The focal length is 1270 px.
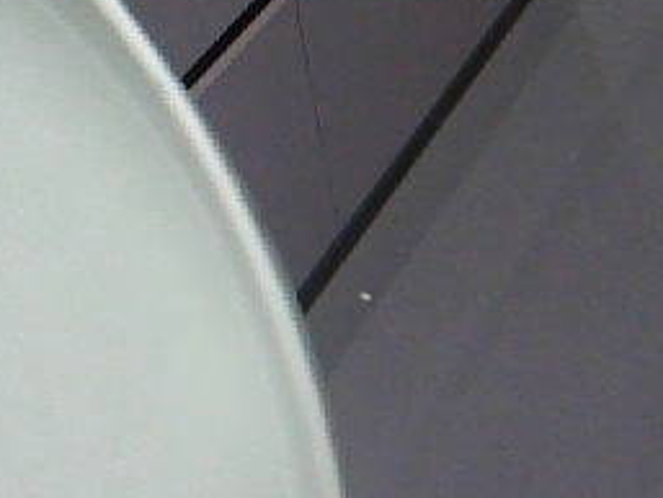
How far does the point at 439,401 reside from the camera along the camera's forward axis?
1558 mm

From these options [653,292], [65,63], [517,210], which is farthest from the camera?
[517,210]

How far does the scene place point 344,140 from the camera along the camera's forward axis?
1598 mm

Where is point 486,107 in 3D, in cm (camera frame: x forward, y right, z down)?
(195.8, 23.6, -21.6)

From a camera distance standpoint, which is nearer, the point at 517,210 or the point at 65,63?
the point at 65,63

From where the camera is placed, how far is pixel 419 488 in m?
1.469

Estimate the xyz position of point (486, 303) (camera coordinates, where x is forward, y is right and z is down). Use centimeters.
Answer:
(166.6, 20.3, 7.2)

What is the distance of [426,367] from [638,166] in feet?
1.517

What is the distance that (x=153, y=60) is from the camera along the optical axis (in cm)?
13.6

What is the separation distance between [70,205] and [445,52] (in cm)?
168.4

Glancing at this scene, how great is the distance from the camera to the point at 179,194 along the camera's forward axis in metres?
0.141

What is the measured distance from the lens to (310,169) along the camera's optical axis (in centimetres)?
153.7

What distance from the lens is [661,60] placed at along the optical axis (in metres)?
1.971

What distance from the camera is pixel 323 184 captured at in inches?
62.17

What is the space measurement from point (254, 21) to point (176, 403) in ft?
4.038

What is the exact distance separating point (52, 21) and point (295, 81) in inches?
52.03

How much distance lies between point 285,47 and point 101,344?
1288mm

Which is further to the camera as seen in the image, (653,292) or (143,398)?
(653,292)

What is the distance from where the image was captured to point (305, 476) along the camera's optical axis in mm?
138

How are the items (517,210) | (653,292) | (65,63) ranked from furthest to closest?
(517,210) → (653,292) → (65,63)

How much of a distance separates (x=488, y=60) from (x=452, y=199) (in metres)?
0.330

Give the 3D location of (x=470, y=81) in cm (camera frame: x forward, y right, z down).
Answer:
(201.3, 21.8, -26.3)

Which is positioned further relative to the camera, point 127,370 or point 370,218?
point 370,218
